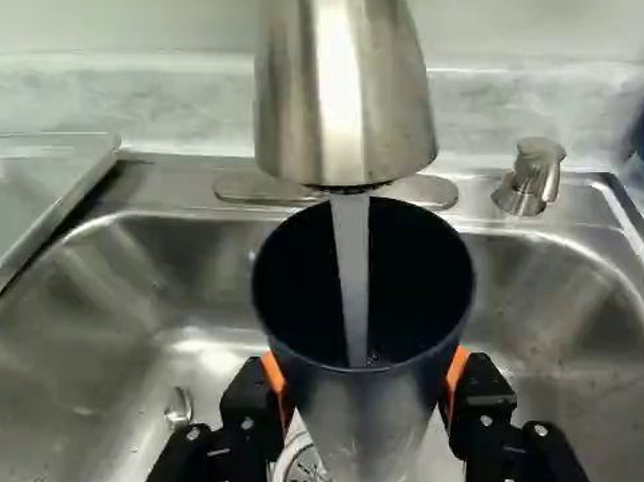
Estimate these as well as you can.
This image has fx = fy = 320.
Operator: Please work out how wide the soap pump is. (Unit: centimetres)
Robot: 4.6
Operator: Estimate depth: the sink. (Unit: centimetres)
Robot: 29.5
Operator: Distance of the soap pump relative to the metal tray (centimetres)?
Robot: 53.7
